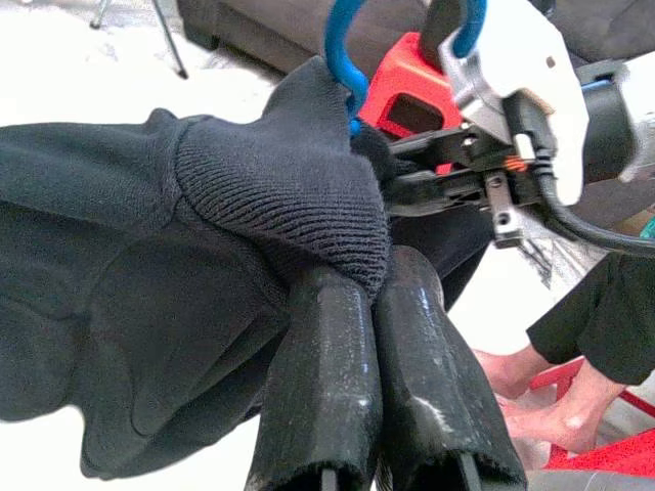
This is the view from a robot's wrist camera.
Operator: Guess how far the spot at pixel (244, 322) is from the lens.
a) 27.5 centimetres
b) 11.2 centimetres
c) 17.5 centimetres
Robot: b
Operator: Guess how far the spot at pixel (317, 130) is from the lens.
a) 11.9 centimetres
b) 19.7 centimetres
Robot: a
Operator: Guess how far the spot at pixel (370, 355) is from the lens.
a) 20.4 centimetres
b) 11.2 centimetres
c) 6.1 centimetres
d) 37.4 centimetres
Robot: c
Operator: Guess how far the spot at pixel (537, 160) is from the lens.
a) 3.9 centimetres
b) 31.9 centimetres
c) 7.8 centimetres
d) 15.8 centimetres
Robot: d
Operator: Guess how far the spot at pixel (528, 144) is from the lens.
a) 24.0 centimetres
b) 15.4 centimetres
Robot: b
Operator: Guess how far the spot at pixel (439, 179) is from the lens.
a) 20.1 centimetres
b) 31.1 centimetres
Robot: a
